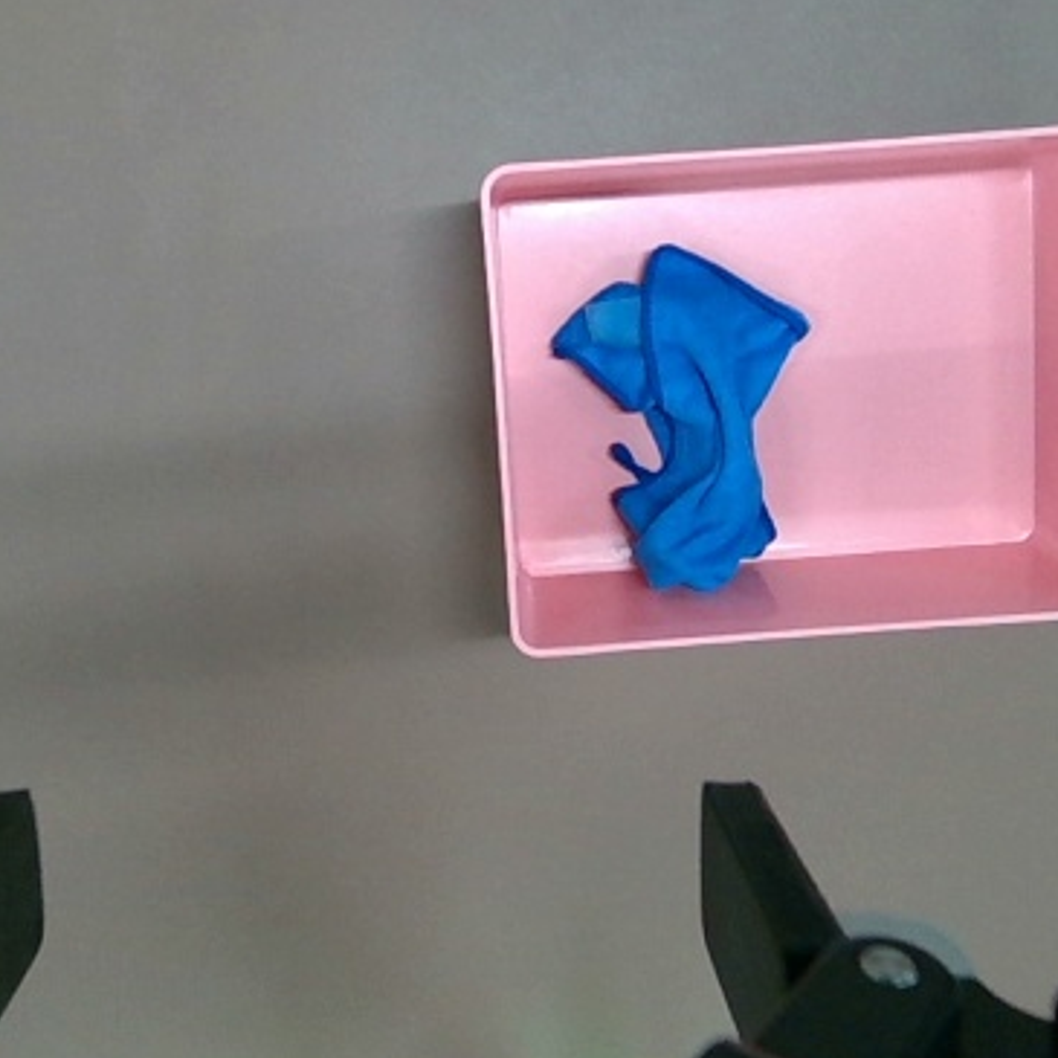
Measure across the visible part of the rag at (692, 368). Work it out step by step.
Physical size ≈ 17.4 cm
Edge pixels: (649, 257), (763, 548)
Apparent size = √((763 − 649)² + (548 − 257)²) = 313 px
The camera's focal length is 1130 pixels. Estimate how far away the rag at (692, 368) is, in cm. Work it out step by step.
Depth = focal length × physical size / apparent size = 1130 × 17.4 / 313 = 62.8 cm
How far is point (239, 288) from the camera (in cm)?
63.3
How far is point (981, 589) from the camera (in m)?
0.590
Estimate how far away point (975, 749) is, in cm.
66.4
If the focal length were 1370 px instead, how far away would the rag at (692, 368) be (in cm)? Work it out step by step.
Depth = focal length × physical size / apparent size = 1370 × 17.4 / 313 = 76.2 cm
